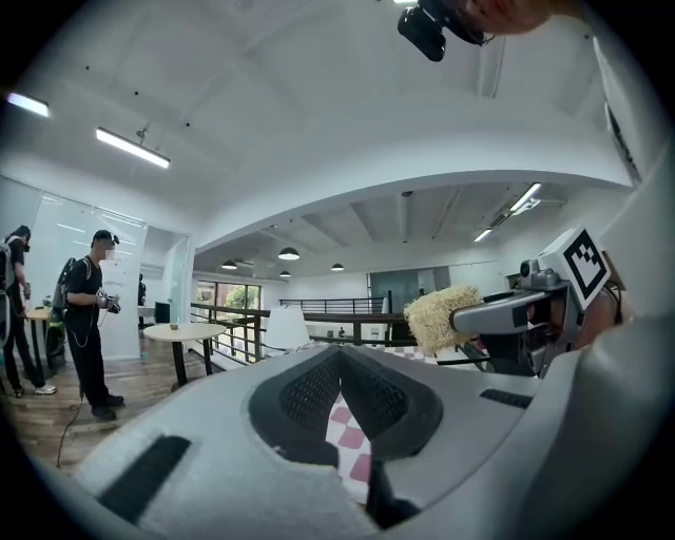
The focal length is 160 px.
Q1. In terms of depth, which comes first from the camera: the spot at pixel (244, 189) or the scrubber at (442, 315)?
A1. the scrubber at (442, 315)

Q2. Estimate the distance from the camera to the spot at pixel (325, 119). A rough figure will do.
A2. about 1.8 metres

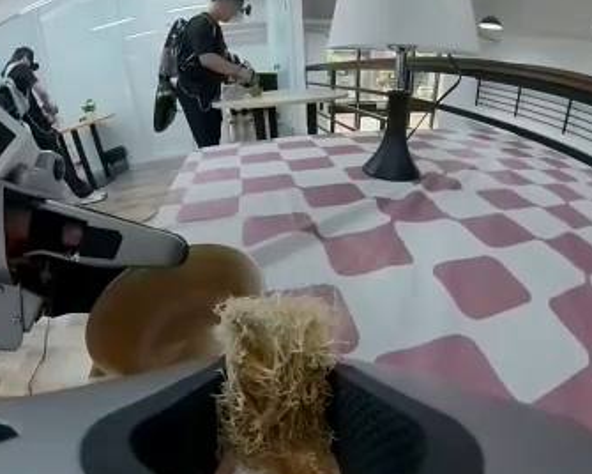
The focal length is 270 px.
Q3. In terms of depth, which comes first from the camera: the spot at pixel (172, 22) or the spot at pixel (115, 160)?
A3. the spot at pixel (172, 22)

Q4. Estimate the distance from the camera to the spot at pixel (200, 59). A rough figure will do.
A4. about 1.5 metres

